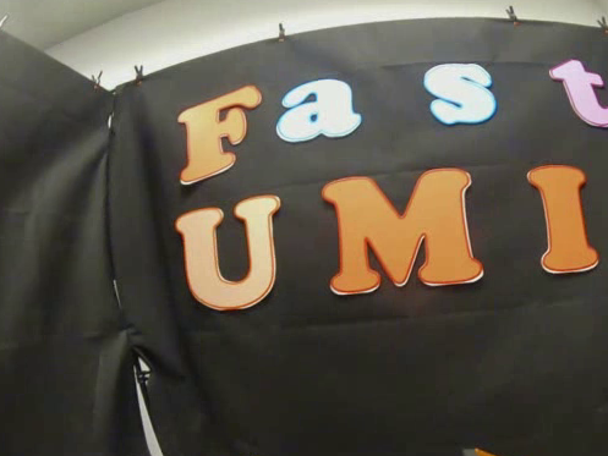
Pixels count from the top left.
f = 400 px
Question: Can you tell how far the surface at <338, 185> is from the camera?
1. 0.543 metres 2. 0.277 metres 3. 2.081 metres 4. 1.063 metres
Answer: 4

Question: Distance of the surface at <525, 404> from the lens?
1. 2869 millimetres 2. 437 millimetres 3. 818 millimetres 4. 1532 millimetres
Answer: 3

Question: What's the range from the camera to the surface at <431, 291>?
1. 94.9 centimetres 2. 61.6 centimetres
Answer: 1

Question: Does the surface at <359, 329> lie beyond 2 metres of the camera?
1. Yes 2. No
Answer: 2

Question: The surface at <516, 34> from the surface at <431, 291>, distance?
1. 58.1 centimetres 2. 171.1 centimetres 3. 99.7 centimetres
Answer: 3

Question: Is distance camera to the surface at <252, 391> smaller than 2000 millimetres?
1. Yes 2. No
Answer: 1

